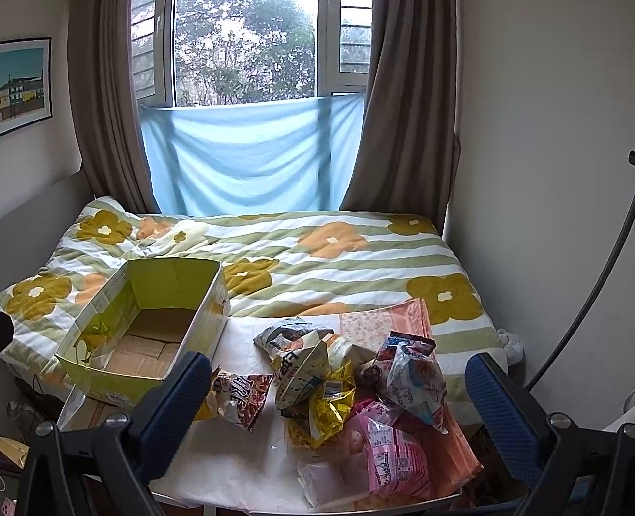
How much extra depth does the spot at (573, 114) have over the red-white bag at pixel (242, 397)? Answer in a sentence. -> Along the optical axis, the spot at (573, 114) is offset behind the red-white bag at pixel (242, 397) by 14.8 cm.
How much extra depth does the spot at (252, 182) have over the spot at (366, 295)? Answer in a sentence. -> Along the optical axis, the spot at (252, 182) is offset behind the spot at (366, 295) by 78.6 cm.
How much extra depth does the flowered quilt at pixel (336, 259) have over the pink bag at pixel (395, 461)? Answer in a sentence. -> Along the optical axis, the flowered quilt at pixel (336, 259) is offset behind the pink bag at pixel (395, 461) by 91.1 cm.
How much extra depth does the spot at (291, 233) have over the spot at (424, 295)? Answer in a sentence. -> Along the optical axis, the spot at (291, 233) is offset behind the spot at (424, 295) by 41.3 cm.
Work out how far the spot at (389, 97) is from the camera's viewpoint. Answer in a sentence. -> The distance between the lens and the spot at (389, 97) is 138.8 cm.
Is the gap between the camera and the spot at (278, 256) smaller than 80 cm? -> nope
